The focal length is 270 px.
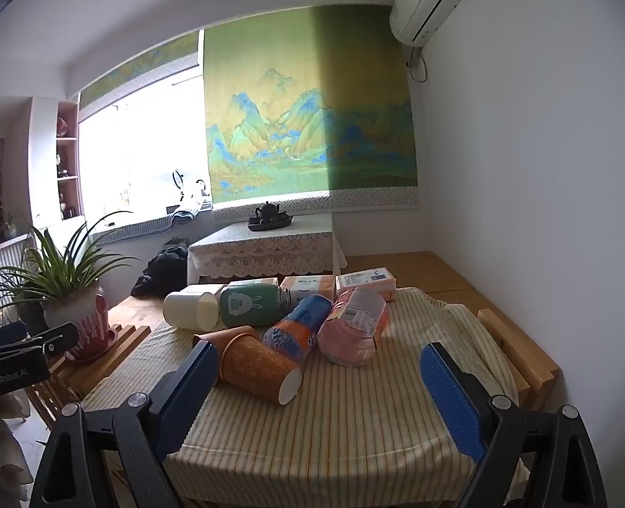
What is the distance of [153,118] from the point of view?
2.24 metres

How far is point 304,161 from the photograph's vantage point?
175.1 cm

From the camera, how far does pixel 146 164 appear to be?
2.40 metres

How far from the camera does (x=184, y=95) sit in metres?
2.17

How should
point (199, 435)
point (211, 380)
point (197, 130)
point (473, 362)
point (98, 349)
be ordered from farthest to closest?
point (197, 130)
point (98, 349)
point (473, 362)
point (199, 435)
point (211, 380)

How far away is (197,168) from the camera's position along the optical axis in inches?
95.63

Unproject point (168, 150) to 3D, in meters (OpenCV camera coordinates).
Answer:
(-1.454, -1.068, 2.347)

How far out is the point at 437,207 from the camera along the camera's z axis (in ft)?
5.36

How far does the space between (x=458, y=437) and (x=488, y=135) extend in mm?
1248

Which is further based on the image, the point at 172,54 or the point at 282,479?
the point at 172,54

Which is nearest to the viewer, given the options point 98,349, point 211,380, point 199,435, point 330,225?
point 211,380

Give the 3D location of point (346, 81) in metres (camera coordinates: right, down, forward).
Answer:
(0.224, -1.175, 1.570)

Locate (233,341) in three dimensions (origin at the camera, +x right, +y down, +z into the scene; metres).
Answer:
(-0.098, 0.106, 0.312)

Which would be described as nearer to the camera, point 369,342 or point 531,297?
point 369,342

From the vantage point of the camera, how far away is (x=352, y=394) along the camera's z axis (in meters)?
0.30

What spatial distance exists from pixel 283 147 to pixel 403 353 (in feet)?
5.41

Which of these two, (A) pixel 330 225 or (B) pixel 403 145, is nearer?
(A) pixel 330 225

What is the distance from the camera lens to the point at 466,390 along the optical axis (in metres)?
0.07

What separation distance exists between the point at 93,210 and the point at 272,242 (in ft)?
7.59

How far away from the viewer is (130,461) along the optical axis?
4.0 cm

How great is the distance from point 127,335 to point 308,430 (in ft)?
1.70

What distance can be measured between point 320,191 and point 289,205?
0.23 m

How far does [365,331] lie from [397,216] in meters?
1.61
